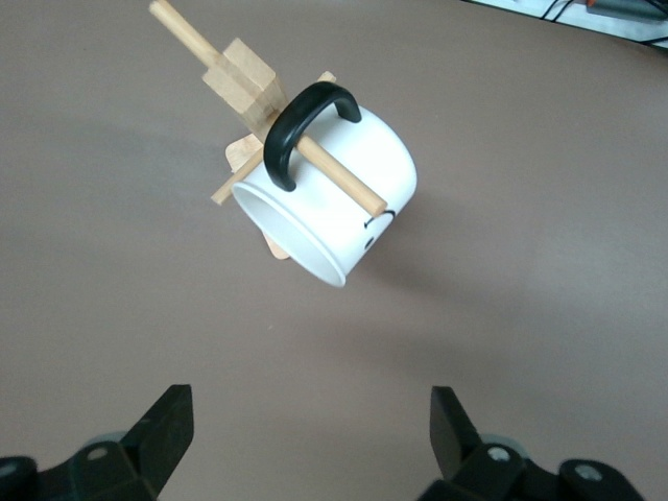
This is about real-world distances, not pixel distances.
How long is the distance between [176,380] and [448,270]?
387 millimetres

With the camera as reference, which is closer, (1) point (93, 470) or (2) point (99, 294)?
(1) point (93, 470)

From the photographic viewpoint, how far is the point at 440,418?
136mm

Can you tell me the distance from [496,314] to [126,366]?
1.620 ft

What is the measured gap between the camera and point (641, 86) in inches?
19.92

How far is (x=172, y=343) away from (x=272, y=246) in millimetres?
188

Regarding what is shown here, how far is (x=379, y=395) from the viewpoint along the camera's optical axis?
0.533 metres

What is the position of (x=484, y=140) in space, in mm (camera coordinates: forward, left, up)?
(514, -188, 146)

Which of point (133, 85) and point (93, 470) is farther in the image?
point (133, 85)

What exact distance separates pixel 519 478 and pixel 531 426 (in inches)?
20.23

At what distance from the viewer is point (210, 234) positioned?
1.730 ft

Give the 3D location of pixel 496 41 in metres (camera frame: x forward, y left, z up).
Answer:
(0.507, -0.201, 0.270)

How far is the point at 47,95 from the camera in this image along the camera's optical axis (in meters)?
0.522

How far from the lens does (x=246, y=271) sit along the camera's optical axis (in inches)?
20.81

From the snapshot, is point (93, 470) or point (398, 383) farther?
point (398, 383)

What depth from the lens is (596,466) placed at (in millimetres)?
98

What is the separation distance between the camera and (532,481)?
0.100 metres
